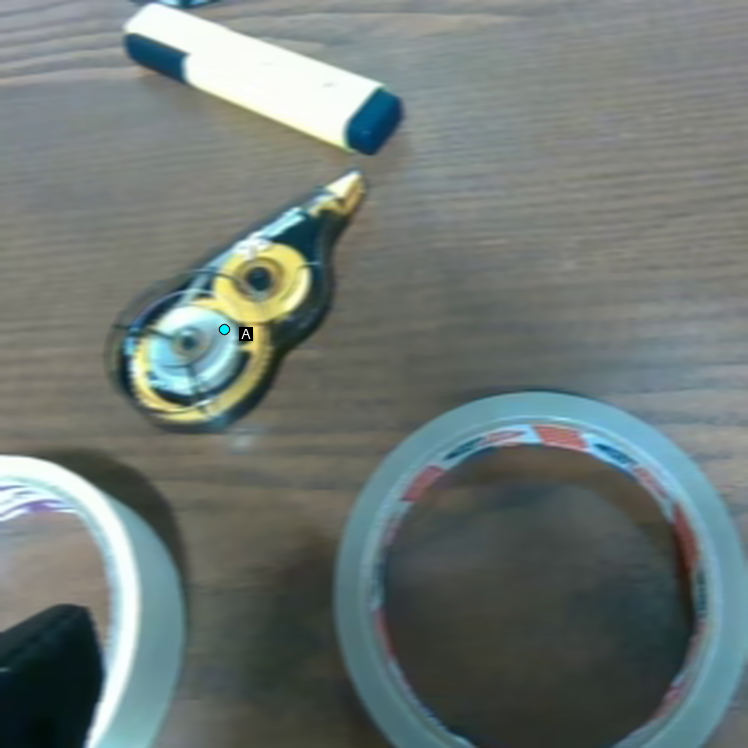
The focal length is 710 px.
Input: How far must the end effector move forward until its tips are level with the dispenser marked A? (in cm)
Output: 12.1 cm
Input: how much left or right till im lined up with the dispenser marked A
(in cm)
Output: left 5.6 cm
